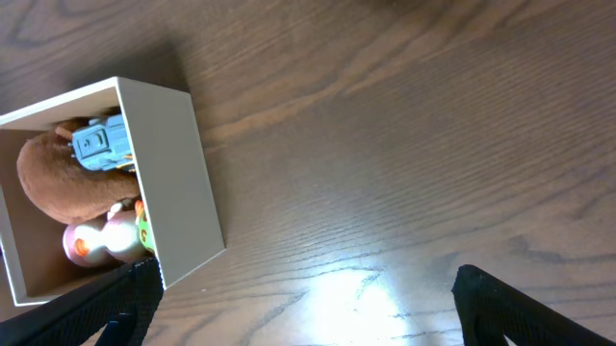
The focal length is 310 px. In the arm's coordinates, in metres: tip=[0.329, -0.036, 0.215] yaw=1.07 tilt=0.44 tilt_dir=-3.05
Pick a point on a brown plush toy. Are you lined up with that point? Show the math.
Brown plush toy: at (73, 192)
Spot straight below the gripper: (363, 191)
Offset right in the image ~ -0.287 m
Offset up in the image ~ -0.003 m
Image right, in the arm's axes = (cos(yaw), sin(yaw)) = (cos(1.07), sin(1.07)) = (0.480, 0.877)
Image up, in the arm's axes = (-sin(yaw), cos(yaw)) = (-0.877, 0.480)
Move = offset right * image right + offset up * image up = -0.287 * (0.480, 0.877) + (-0.003) * (-0.877, 0.480) = (-0.135, -0.253) m
Target = tip + move = (0.329, -0.036) + (-0.135, -0.253) = (0.194, -0.289) m
Distance to move = sqrt((-0.135)**2 + (-0.253)**2) = 0.287 m
Lined up (within 0.02 m)? 0.287 >= 0.02, so no
